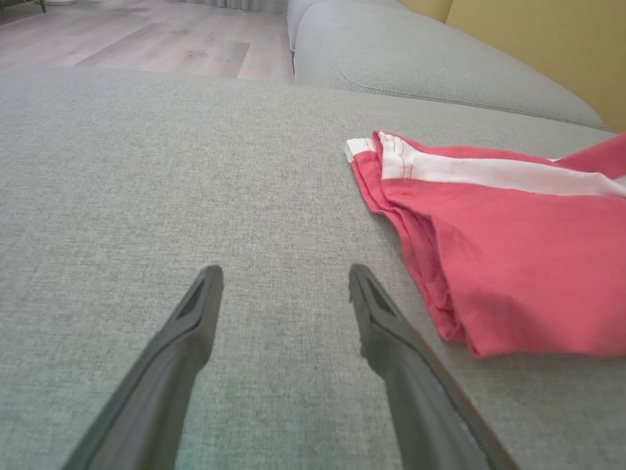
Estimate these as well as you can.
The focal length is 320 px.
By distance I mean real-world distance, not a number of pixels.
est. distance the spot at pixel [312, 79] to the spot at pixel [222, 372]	790 mm
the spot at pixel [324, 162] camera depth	214 mm
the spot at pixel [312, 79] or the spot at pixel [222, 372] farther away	the spot at pixel [312, 79]
